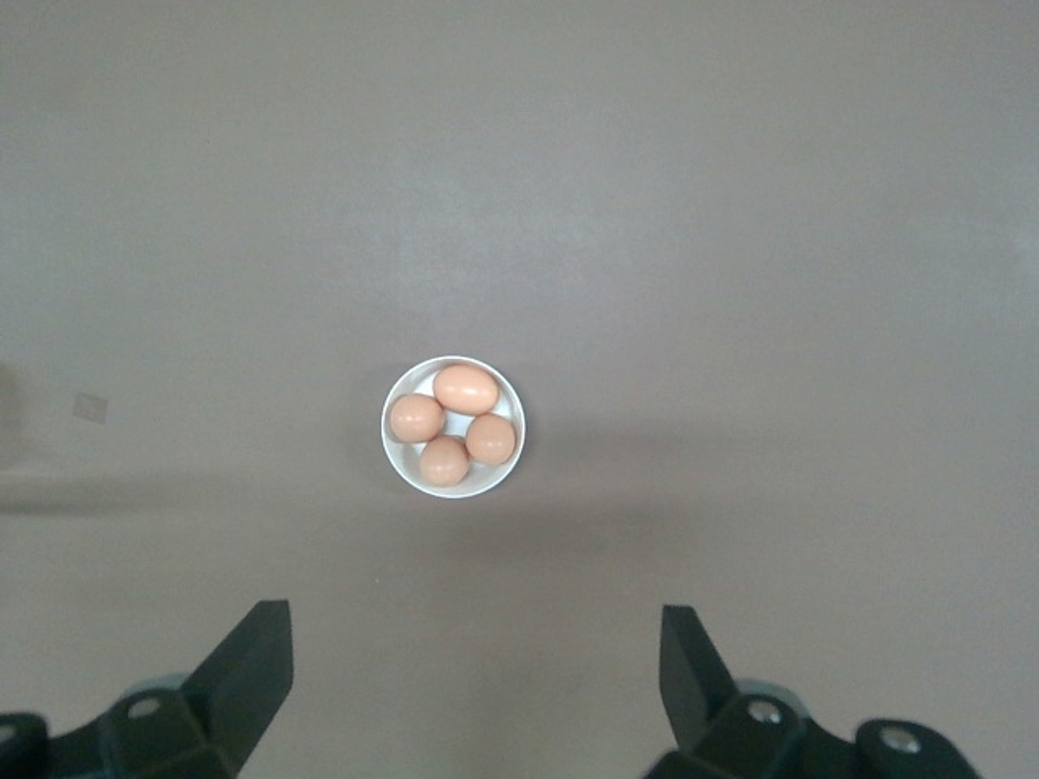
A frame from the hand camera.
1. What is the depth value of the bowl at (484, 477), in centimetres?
Roughly 53.7 cm
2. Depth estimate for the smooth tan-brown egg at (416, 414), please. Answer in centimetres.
Roughly 51.7 cm
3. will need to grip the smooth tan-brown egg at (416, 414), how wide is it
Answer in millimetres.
Roughly 44 mm
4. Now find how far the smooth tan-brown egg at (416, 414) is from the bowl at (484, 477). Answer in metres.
Roughly 0.080 m
